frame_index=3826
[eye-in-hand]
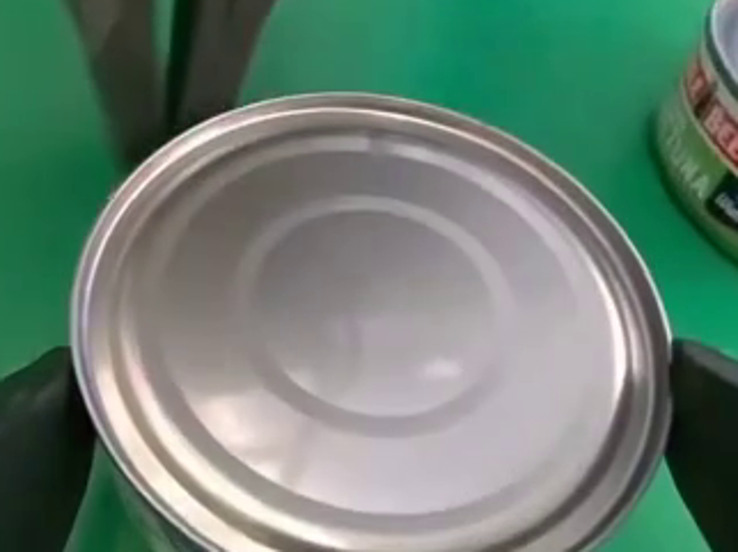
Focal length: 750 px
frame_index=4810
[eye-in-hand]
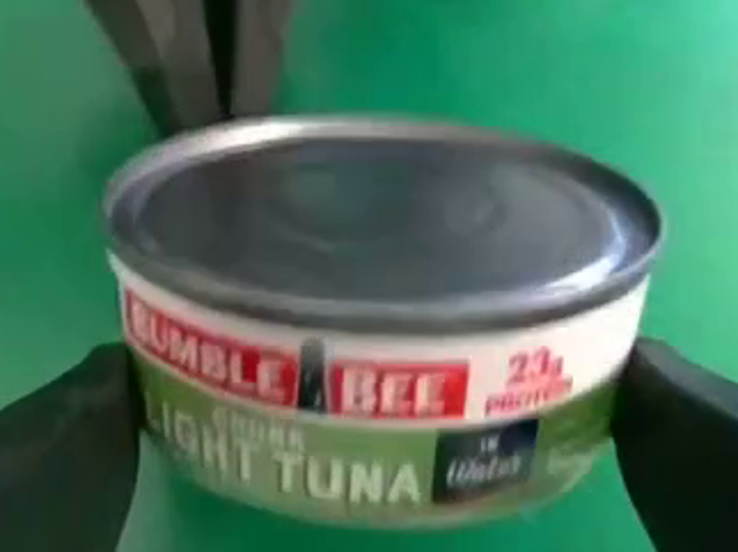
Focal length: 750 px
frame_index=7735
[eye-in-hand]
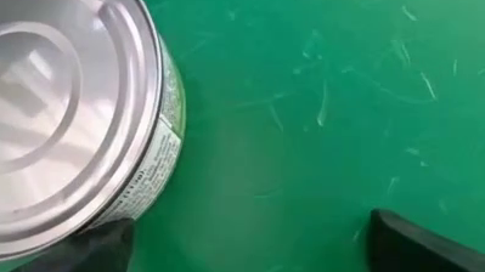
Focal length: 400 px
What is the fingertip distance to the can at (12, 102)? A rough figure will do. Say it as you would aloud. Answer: Seven centimetres
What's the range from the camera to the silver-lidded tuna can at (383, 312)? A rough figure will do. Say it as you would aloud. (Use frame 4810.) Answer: Eight centimetres
